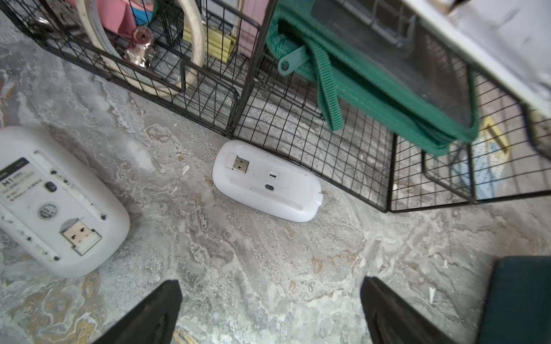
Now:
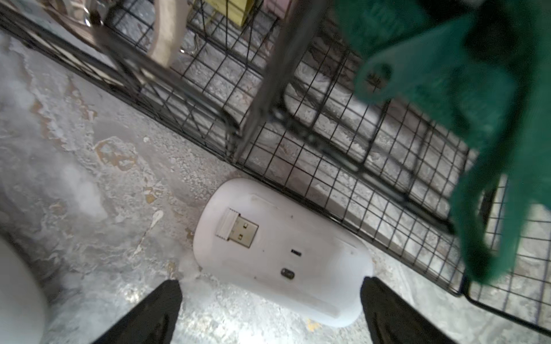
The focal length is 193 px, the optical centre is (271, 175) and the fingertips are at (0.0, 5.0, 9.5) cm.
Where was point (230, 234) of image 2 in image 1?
[233, 166]
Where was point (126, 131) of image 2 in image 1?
[163, 120]
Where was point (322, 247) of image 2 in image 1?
[287, 172]
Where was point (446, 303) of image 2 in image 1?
[379, 219]
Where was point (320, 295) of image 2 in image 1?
[289, 198]
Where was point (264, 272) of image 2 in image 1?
[255, 186]
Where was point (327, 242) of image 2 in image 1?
[290, 169]
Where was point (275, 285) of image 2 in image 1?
[263, 192]
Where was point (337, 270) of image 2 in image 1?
[297, 184]
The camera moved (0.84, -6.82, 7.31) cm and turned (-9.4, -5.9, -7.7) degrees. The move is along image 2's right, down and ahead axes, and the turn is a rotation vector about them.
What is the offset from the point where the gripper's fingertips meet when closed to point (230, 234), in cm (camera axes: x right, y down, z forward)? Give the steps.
Same point in image 1: (233, 166)
Lens distortion: small
With the camera's turn undone = (233, 166) rotated by (9.4, 5.9, 7.7) degrees = (256, 130)
Shift in y = 130 - 234 = -104 px
Pixels from centre = 130 - 175 = -45 px
Depth = (focal length * move down - pixels from centre * move ahead) / shift = (193 * (-6.82) - (-45) * 7.31) / (-104) = (-1316.26 - (-328.95)) / (-104) = -987.31 / (-104) = 9.5 cm
Right of the camera: about -2.0 cm
Down from the camera: about 2.7 cm
Offset = (right, down, depth) - fingertips = (-2.0, 2.7, 9.5) - (0.0, 5.0, 9.5) = (-2.0, -2.3, 0.0) cm
Between the fingers? no
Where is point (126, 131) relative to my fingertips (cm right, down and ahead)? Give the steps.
Same point in image 1: (163, 120)
Lens distortion: small
With the camera's turn undone = (163, 120) rotated by (9.4, 5.9, 7.7) degrees = (192, 74)
Shift in x = 192 - 126 = 66 px
Pixels from centre = 192 - 271 = -79 px
Depth = (focal length * move right - pixels from centre * move ahead) / shift = (193 * 0.84 - (-79) * 7.31) / 66 = (162.12 - (-577.49)) / 66 = 739.61 / 66 = 11.2 cm
Right of the camera: about -8.4 cm
Down from the camera: about -2.4 cm
Offset = (right, down, depth) - fingertips = (-8.4, -2.4, 11.2) - (0.0, 5.0, 9.5) = (-8.4, -7.4, 1.7) cm
Between the fingers? no
